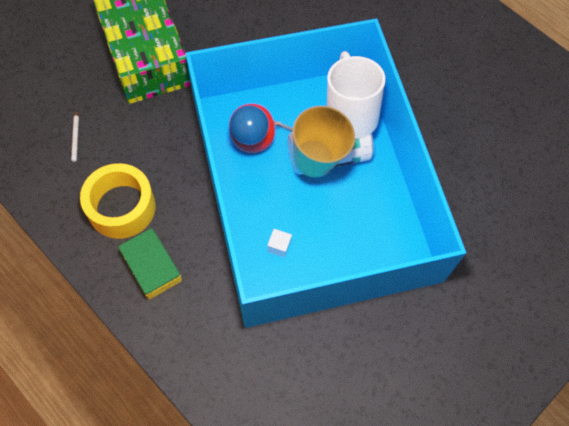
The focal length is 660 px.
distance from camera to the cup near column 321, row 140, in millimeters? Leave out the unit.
985

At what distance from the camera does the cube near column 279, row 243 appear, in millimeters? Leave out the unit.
966

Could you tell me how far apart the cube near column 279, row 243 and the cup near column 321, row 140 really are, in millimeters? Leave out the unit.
166

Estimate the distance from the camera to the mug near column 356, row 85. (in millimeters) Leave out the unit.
1006

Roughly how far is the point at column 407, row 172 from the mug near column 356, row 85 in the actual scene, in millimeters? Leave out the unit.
154

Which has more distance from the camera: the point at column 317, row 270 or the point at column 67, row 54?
point at column 67, row 54

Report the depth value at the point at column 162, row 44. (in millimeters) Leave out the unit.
1056

